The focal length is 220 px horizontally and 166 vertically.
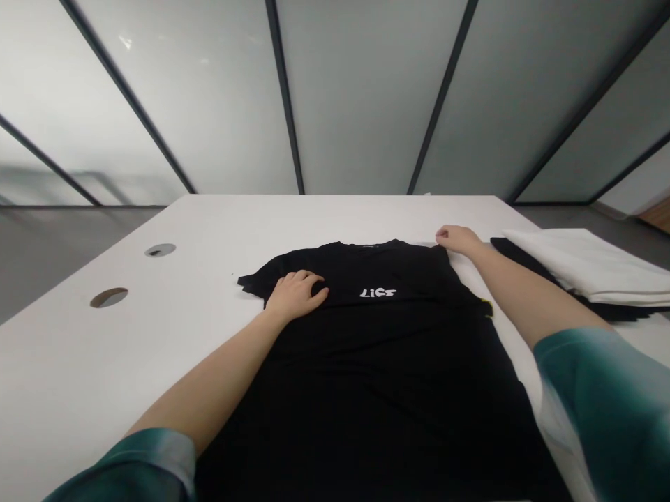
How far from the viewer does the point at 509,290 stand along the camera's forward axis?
0.320m

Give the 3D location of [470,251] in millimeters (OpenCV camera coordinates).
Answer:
(277, 2, 436)

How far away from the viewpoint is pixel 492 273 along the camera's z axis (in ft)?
1.187

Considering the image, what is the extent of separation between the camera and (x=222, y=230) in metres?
0.644

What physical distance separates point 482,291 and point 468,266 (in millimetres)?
84

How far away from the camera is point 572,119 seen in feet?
4.815

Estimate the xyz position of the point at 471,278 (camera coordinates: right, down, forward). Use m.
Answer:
(0.293, 0.079, 0.458)

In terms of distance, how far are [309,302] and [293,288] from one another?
45 millimetres

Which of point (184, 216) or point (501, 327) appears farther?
point (184, 216)

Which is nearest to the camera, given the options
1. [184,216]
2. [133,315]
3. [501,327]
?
[501,327]

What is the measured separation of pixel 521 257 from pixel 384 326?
400 millimetres

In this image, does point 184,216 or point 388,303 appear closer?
point 388,303

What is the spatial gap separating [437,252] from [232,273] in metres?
0.493

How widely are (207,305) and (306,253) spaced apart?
0.256 metres

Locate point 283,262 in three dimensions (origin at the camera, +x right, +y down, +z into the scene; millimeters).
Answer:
(-123, 36, 526)

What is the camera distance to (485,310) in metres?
0.400

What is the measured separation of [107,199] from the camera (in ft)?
7.579

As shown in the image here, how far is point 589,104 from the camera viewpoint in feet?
4.558

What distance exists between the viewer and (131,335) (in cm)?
40.4

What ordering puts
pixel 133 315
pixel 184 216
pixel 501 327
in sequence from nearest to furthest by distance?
1. pixel 501 327
2. pixel 133 315
3. pixel 184 216

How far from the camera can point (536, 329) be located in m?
0.268

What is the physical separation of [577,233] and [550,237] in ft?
0.307
